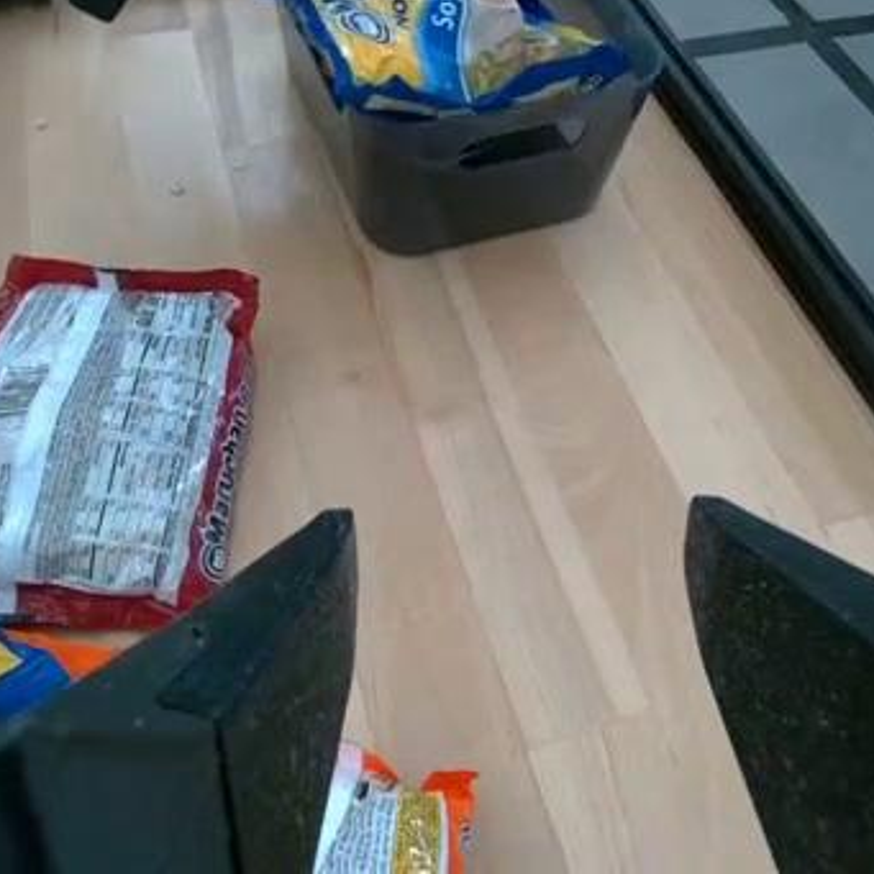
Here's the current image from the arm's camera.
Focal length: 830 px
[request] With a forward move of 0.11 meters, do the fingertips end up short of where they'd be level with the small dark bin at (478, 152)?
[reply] Yes.
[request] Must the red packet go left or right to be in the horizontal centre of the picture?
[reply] Right.
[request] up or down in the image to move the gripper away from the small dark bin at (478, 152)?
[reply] Down.
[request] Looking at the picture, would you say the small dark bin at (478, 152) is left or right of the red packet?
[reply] Right.
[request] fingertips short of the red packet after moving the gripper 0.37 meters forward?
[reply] No.
